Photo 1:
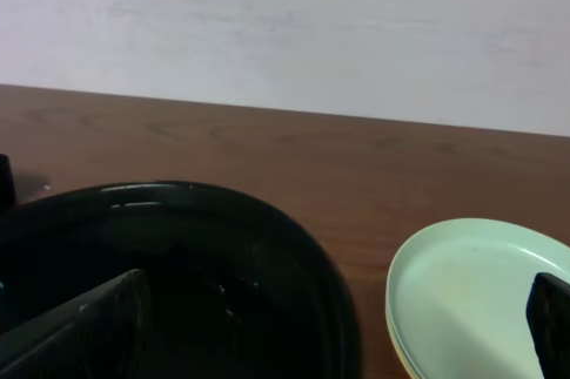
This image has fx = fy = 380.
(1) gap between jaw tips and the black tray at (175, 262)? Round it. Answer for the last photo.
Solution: 27cm.
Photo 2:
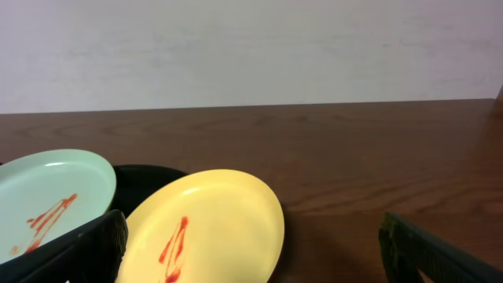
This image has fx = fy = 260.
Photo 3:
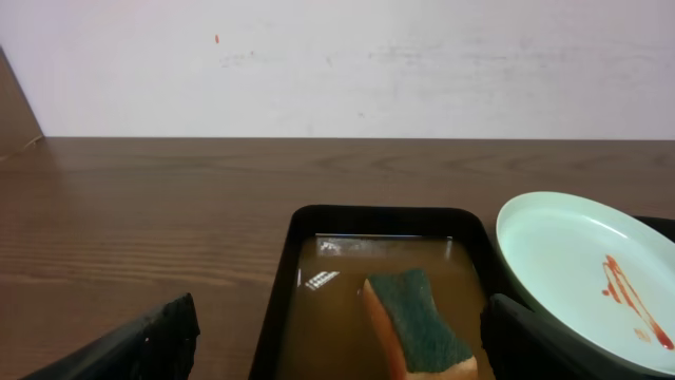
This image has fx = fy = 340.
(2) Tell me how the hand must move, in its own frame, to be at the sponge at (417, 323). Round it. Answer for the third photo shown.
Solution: Right 5cm; down 11cm; forward 10cm.
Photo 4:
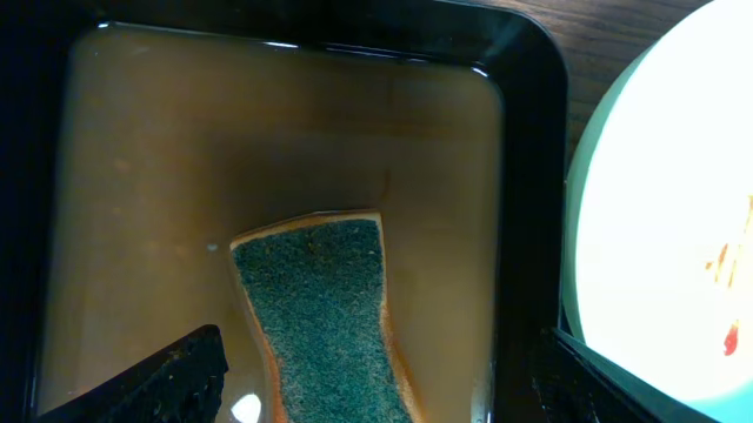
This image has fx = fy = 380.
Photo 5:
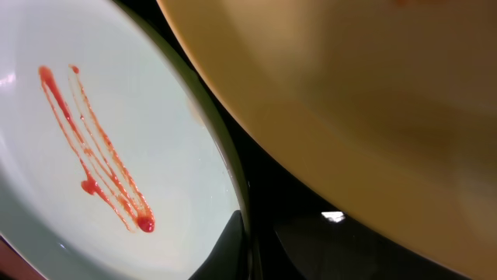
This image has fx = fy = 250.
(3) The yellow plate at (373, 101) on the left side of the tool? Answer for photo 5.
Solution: No.
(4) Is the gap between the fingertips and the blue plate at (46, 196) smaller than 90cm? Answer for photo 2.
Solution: Yes.
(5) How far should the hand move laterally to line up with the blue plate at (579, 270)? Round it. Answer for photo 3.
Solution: Right 22cm.
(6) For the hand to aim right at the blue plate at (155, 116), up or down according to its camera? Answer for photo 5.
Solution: Up.
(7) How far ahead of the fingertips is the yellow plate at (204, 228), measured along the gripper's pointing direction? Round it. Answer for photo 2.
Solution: 15cm.
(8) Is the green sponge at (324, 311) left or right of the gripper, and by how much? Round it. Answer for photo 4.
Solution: Left 2cm.
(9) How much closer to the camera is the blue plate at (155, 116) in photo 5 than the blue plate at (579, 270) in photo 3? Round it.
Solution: 20cm.
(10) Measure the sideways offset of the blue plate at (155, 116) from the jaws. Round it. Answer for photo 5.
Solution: Left 4cm.
